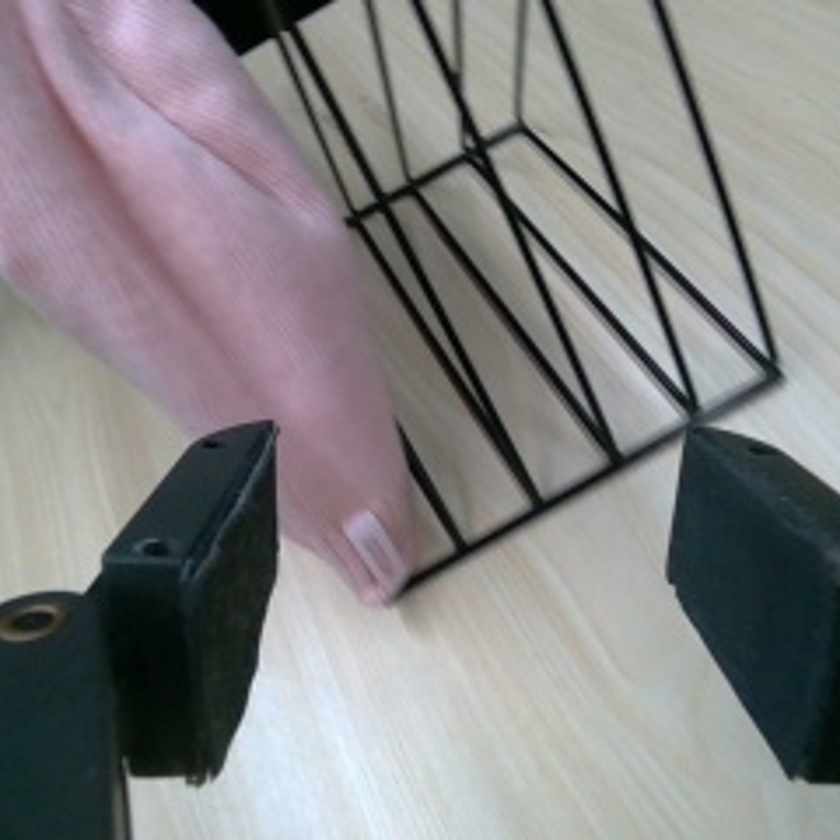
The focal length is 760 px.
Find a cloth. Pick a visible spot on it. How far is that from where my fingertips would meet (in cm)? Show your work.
Where the fingertips would meet: at (460, 478), depth ≈ 11.2 cm
Cloth: at (148, 225), depth ≈ 16.9 cm
Forward = object depth - fingertip depth = 16.9 - 11.2 = 5.7 cm
Right of the fingertips ≈ -6.5 cm
Down from the fingertips ≈ -5.2 cm
Straight-line distance = √(forward² + right² + down²) = √(5.7² + (-6.5)² + (-5.2)²) = 10.1 cm
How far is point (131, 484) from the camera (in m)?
0.333
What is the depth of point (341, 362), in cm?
19.9
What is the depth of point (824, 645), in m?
0.072
